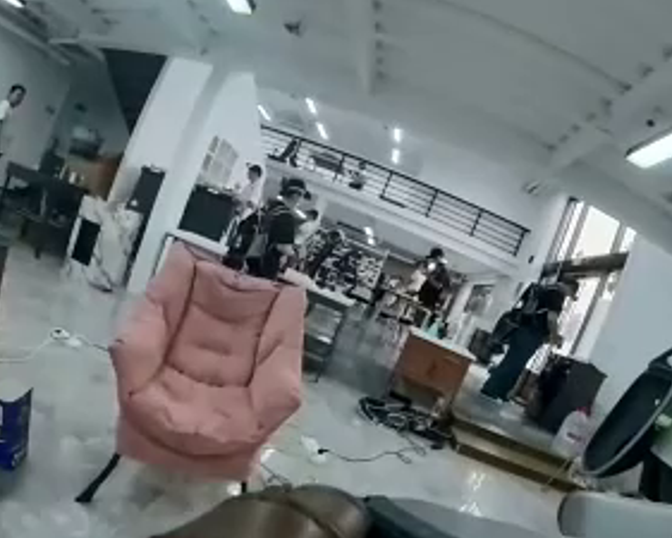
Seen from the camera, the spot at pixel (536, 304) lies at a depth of 378 centimetres.
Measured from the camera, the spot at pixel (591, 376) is 328 centimetres away.
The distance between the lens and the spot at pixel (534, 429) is 323 centimetres.
